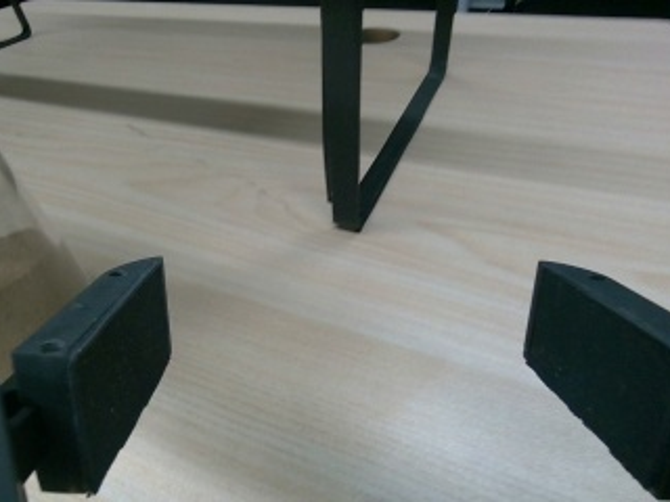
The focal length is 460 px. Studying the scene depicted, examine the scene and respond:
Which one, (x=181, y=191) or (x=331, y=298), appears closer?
(x=331, y=298)

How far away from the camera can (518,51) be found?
217 mm

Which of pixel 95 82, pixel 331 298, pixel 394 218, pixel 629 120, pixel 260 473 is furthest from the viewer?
pixel 95 82

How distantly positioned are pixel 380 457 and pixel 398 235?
5.8 centimetres

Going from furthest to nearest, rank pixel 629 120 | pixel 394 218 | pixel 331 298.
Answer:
pixel 629 120 → pixel 394 218 → pixel 331 298

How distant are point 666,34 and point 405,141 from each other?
0.16 metres

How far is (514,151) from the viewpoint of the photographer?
0.484ft

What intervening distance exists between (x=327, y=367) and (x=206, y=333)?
0.03 meters

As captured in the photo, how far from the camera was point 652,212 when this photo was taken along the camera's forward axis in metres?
0.12

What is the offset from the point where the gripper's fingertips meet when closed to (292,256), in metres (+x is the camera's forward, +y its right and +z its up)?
(0.001, -0.012, 0.005)

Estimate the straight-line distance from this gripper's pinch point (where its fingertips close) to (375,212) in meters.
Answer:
0.02

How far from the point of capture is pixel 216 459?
75mm

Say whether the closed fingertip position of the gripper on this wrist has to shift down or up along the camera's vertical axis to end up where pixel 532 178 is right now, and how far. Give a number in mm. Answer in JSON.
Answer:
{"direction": "up", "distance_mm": 27}

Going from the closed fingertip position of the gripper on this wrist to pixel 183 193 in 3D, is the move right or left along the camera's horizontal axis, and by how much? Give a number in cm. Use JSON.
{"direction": "left", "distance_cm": 4.8}

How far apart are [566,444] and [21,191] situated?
0.10 meters

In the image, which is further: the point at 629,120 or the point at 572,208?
the point at 629,120

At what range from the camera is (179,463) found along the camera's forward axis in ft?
0.24

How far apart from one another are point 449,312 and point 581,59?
0.17 m

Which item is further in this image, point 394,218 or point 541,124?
point 541,124

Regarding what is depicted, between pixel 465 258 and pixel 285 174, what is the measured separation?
6.2 cm

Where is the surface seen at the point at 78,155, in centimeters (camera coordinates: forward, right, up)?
(15.8, -9.3, 3.4)

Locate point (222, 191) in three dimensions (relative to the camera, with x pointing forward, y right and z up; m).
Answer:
(0.137, -0.034, 0.018)

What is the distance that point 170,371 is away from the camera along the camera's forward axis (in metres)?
0.09

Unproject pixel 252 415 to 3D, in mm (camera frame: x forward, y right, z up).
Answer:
(81, -15, -30)

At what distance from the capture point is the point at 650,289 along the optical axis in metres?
0.10

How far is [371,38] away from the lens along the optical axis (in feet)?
0.79

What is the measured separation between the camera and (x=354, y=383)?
0.09 metres
